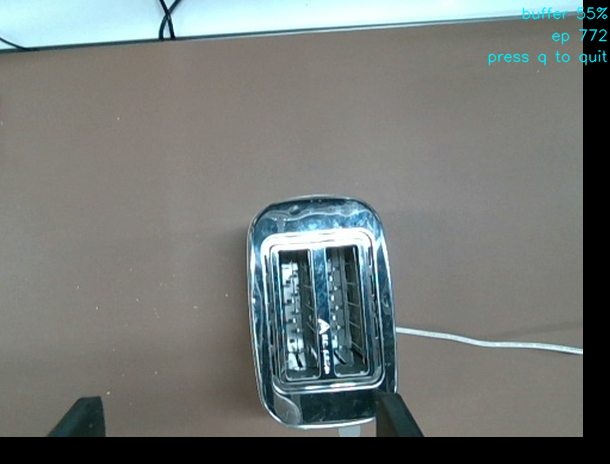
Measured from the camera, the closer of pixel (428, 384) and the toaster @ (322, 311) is the toaster @ (322, 311).
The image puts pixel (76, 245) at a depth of 661 mm.
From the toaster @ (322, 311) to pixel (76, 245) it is 392 mm.
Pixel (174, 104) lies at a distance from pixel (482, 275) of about 525 mm.
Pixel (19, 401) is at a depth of 631 mm.
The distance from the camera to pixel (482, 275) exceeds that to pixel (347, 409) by 210 mm.
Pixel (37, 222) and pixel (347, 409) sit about 509 mm from each other.
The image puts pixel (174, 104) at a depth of 693 mm.
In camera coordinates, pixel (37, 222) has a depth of 661 mm.
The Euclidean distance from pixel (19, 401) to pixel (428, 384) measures 590 mm.
